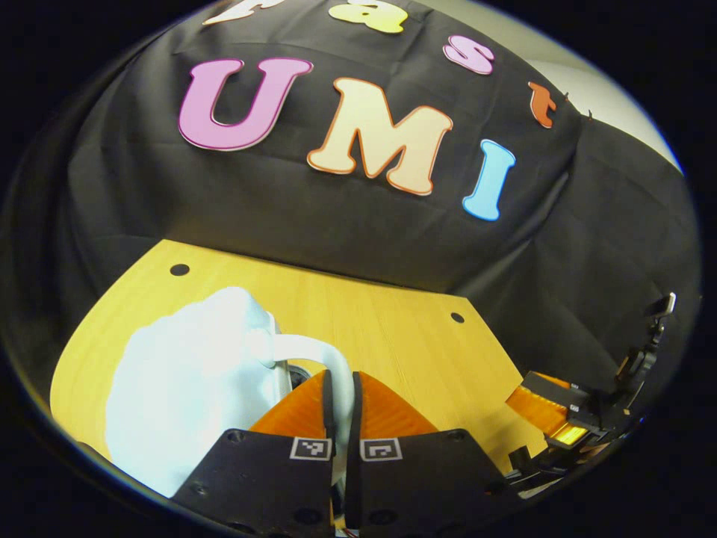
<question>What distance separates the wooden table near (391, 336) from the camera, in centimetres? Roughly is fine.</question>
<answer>54</answer>
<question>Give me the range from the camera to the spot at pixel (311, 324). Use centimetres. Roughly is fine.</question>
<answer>50</answer>
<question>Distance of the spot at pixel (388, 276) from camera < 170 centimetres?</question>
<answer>Yep.</answer>
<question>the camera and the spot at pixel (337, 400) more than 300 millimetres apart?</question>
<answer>Nope.</answer>
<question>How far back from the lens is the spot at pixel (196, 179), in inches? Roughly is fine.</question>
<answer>18</answer>
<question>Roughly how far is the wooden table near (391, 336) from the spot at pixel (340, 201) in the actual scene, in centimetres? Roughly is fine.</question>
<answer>39</answer>
